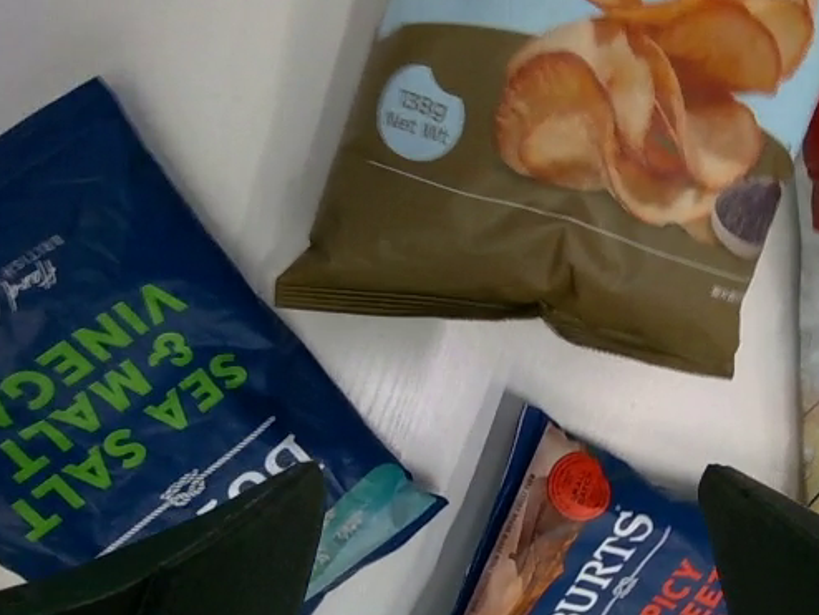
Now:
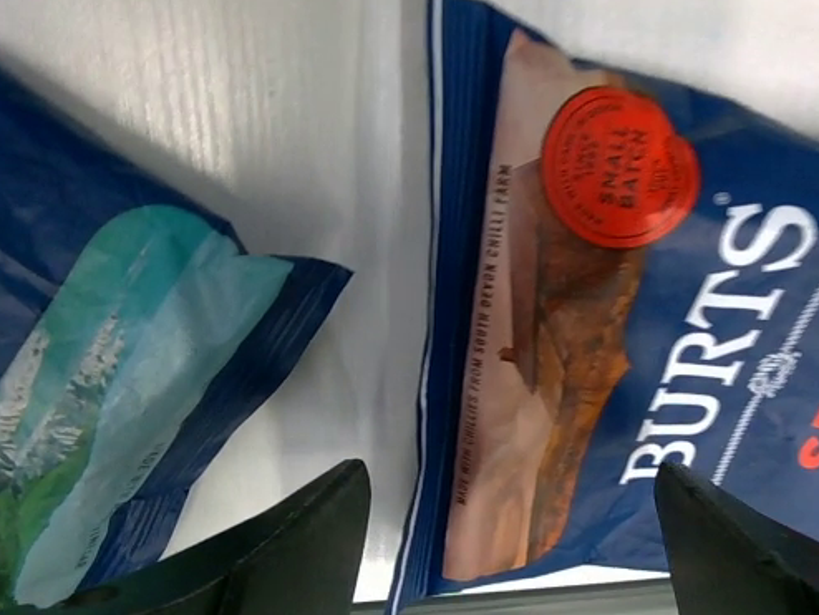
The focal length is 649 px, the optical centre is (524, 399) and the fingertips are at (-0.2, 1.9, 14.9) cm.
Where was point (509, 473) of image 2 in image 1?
out of view
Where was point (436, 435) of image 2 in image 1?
[467, 589]
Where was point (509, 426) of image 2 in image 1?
[502, 591]
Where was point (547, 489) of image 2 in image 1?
out of view
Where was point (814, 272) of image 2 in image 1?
[650, 544]
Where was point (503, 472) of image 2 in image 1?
out of view
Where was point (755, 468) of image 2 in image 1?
out of view
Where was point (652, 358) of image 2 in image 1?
[573, 569]
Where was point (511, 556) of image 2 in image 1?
out of view
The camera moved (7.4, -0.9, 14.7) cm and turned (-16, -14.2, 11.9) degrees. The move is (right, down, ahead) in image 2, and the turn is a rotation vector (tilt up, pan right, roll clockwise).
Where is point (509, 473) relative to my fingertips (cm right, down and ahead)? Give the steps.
Same point in image 1: out of view, so can't triangulate
Depth ≈ 15.0 cm
Right of the camera = (x - centre x) × depth / focal length = (509 - 524) × 15.0 / 649 = -0.3 cm
Down from the camera = (y - centre y) × depth / focal length = (473 - 399) × 15.0 / 649 = 1.7 cm
Offset = (right, down, depth) - fingertips = (-0.3, 1.7, 15.0) - (-0.2, 1.9, 14.9) = (-0.1, -0.2, 0.1) cm
If I closed now, would that point be between the fingertips? yes
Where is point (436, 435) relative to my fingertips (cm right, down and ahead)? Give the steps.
Same point in image 1: (467, 589)
Lens distortion: small
With the camera's turn undone = (467, 589) rotated by (16, 14.2, -11.9) degrees = (649, 395)
Shift in x = 649 - 436 = 213 px
Pixels from centre = 649 - 524 = 125 px
Depth = (focal length × move right - pixels from centre × move ahead) / shift = (649 × 7.4 - 125 × 14.7) / 213 = (4802.6 - 1837.5) / 213 = 2965.1 / 213 = 13.9 cm
Right of the camera = (x - centre x) × depth / focal length = (436 - 524) × 13.9 / 649 = -1.9 cm
Down from the camera = (y - centre y) × depth / focal length = (435 - 399) × 13.9 / 649 = 0.8 cm
Offset = (right, down, depth) - fingertips = (-1.9, 0.8, 13.9) - (-0.2, 1.9, 14.9) = (-1.7, -1.1, -1.0) cm
If I closed now, would that point be between the fingertips? maybe
